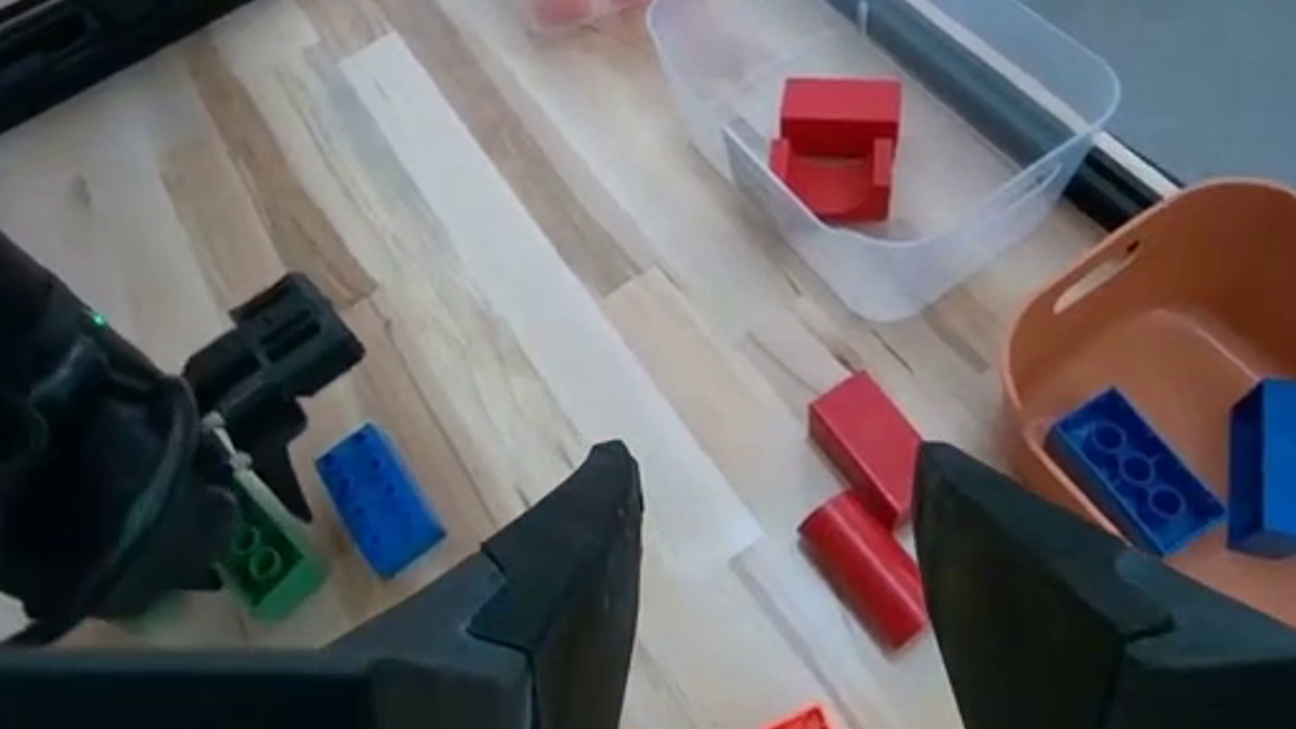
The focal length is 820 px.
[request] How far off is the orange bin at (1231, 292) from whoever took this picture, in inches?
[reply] ~14.0 inches
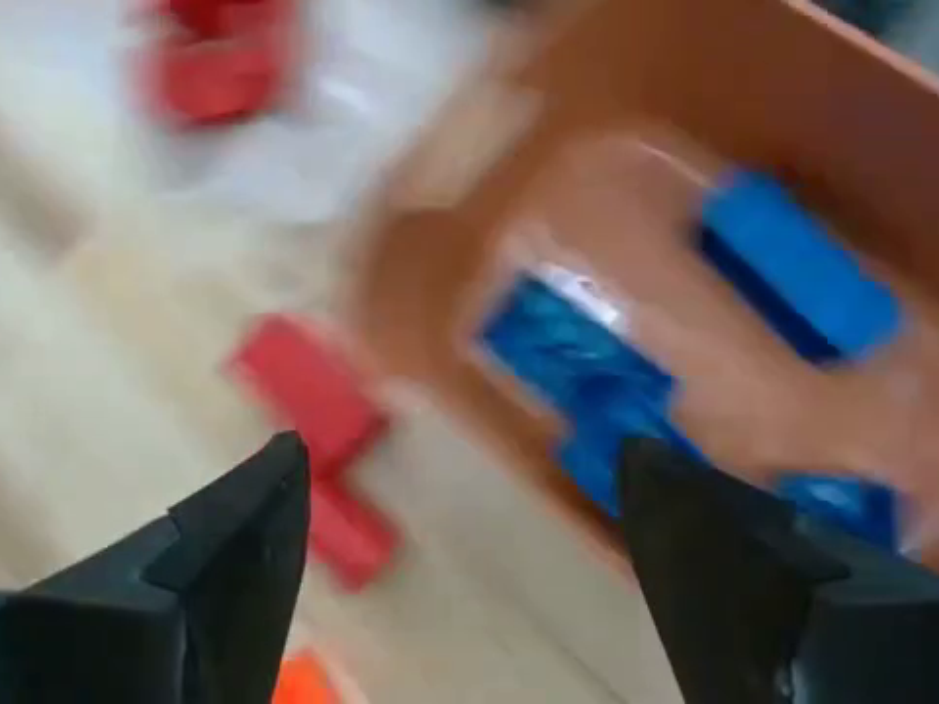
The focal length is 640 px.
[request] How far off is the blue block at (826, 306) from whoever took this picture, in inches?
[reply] ~7.2 inches
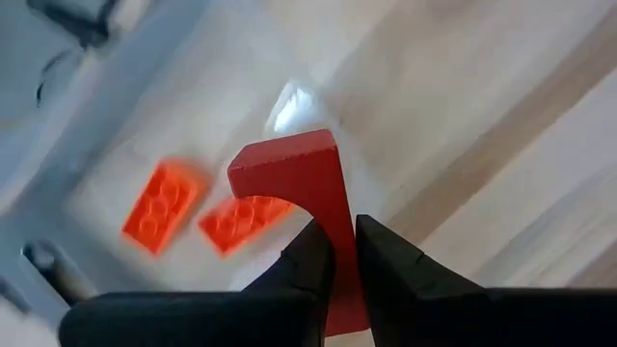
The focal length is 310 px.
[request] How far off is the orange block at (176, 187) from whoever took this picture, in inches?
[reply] ~8.2 inches
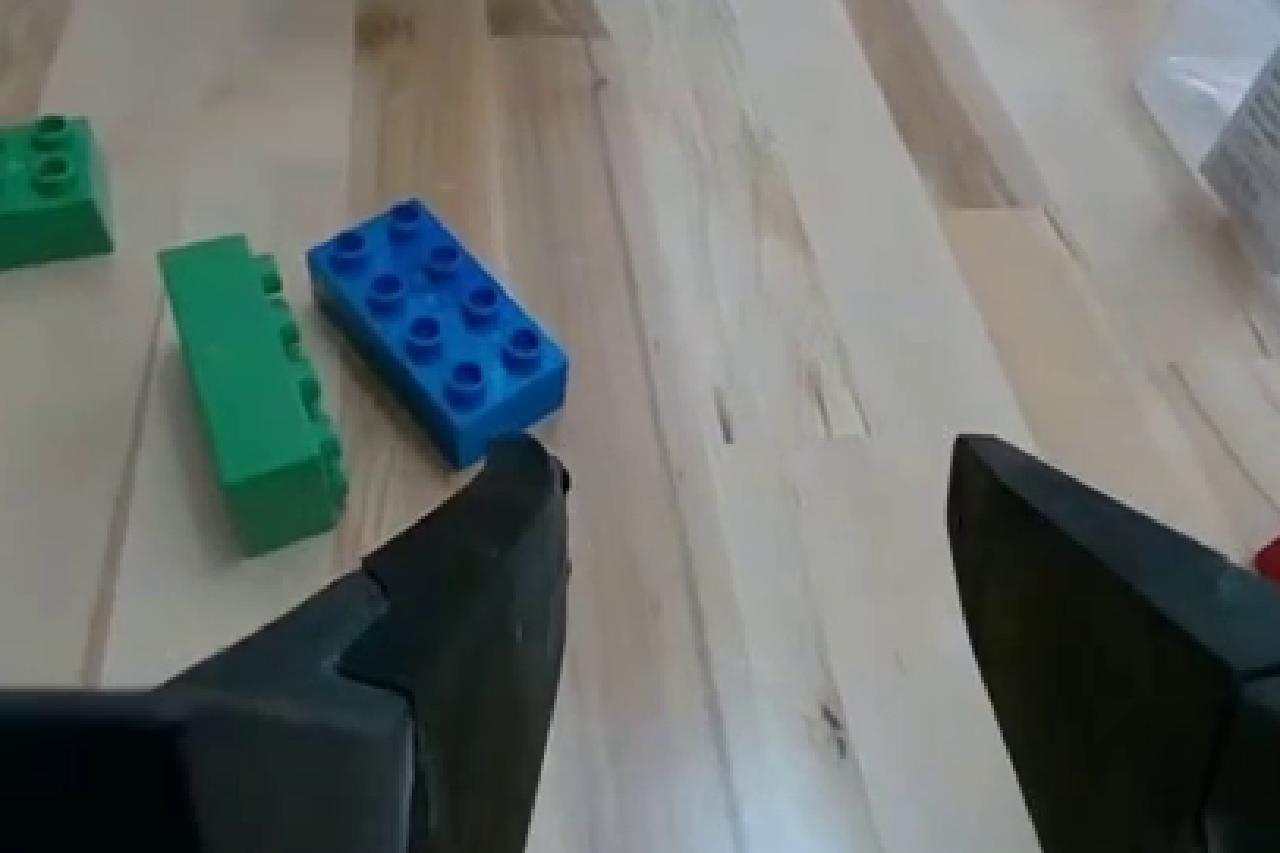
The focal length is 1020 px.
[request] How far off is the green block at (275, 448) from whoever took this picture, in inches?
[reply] ~8.0 inches
